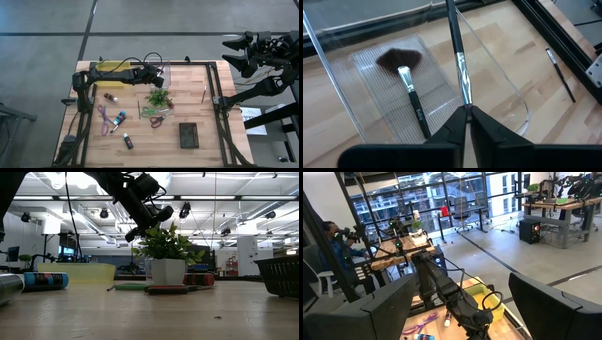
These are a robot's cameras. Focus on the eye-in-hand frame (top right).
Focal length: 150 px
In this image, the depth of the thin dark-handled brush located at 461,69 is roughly 10.8 centimeters.
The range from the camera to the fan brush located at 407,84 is 22.8 centimeters.
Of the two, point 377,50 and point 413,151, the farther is point 377,50.
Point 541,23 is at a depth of 41.1 centimeters.
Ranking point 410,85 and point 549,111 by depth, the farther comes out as point 549,111.
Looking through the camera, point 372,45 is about 24.5 centimeters away.
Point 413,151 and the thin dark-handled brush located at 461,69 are 7.9 centimeters apart.
